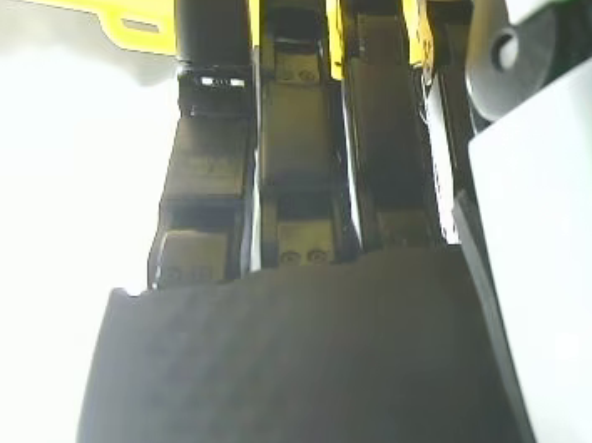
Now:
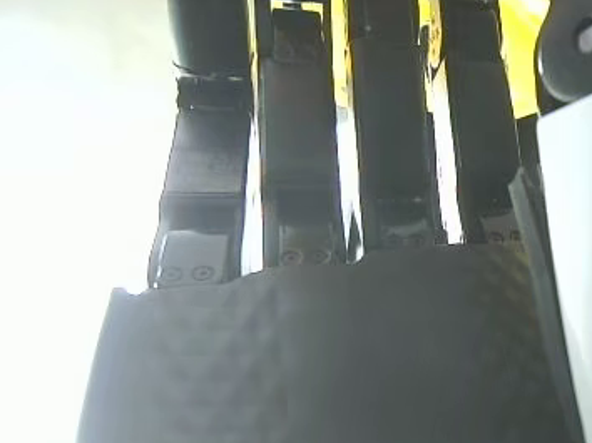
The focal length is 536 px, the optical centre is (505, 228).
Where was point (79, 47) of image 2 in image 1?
out of view
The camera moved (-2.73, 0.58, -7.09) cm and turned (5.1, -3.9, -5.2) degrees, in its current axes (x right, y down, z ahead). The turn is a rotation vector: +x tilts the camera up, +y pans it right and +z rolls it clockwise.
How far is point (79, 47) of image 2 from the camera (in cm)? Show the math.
Match in image 1: out of view, so can't triangulate
Depth: about 29.8 cm
